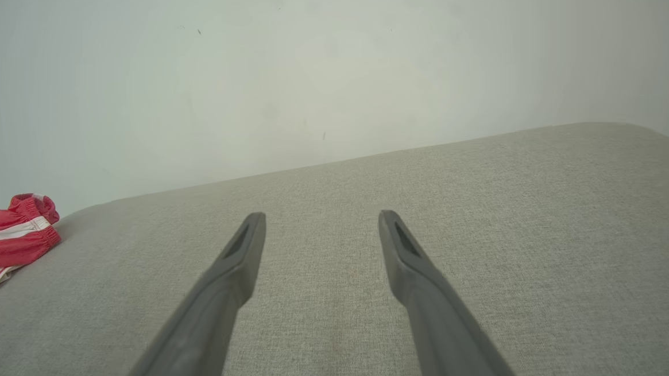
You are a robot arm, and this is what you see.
Input: Is the camera closer to the spot at (137, 276) than to the spot at (484, 66)? (yes/no)
Output: Yes.
Input: Say the depth of the spot at (151, 149). Roughly is fine. Spell it out.
Output: Six hundred ninety-four millimetres.
Input: Which is closer to where the photo was taken from, the spot at (252, 129) or the spot at (479, 147)?
Output: The spot at (479, 147).
Input: Any idea how far the spot at (205, 206) is from the spot at (479, 147)? Roughly is fine. Spell it out.
Output: Three hundred ninety-eight millimetres.
Input: If I'm looking through this camera, how far away is the spot at (88, 168)? Roughly is fine. Spell it out.
Output: Seven hundred forty-three millimetres.
Input: Camera distance of the spot at (205, 206)? Roughly is fine. Spell it out.
Output: Four hundred four millimetres.
Input: How much is the distance from the spot at (252, 129) to the spot at (88, 168)? Roughly is fine. Spell it out.
Output: Four hundred ninety-five millimetres.
Input: How far would I have to move to get from the spot at (484, 66) to the spot at (137, 276) in a straight line? Roughly is fine. Spell it out.
Output: Six hundred thirty-seven millimetres.
